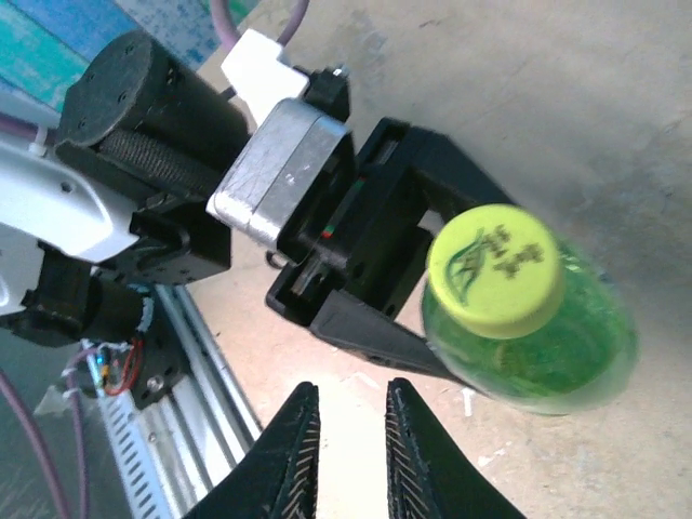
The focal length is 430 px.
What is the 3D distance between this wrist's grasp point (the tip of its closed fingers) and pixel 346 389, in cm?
25.0

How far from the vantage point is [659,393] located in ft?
0.820

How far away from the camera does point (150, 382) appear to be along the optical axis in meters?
0.410

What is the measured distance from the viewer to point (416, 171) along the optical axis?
0.176m

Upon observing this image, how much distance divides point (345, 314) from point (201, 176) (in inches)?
3.72

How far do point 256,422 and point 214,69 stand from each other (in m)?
0.449

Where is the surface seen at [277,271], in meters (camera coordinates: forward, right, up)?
(0.403, -0.065, -0.014)

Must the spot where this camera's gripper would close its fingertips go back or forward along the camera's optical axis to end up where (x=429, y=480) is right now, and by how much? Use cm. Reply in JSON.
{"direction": "back", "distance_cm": 4.0}

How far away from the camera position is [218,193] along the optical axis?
0.392 feet

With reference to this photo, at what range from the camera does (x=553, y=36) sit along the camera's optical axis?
0.358 metres

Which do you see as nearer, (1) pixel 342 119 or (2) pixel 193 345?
(1) pixel 342 119

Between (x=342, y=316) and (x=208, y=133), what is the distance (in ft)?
0.334

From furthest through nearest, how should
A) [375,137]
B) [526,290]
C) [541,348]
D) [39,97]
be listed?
[39,97], [375,137], [541,348], [526,290]

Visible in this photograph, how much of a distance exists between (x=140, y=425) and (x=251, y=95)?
1.293 ft

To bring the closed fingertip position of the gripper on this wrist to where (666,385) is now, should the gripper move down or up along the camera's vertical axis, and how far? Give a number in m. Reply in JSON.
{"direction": "down", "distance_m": 0.044}

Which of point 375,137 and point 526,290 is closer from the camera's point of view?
point 526,290

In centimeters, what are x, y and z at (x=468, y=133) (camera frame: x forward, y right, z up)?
(36.3, 10.5, 10.6)

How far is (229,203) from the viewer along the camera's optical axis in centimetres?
11.8

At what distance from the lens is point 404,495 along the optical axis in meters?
0.073

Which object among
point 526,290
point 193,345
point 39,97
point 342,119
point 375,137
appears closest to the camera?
point 526,290

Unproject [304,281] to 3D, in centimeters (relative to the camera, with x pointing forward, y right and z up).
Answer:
(18.0, -1.8, -1.0)

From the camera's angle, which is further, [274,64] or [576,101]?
[576,101]

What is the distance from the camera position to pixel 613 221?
0.955ft

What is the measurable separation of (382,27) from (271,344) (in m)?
0.346

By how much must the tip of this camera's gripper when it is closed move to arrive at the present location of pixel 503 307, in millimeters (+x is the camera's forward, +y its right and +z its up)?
(-4, 33, 22)

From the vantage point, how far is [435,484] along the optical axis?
55mm

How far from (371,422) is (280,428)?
0.268 m
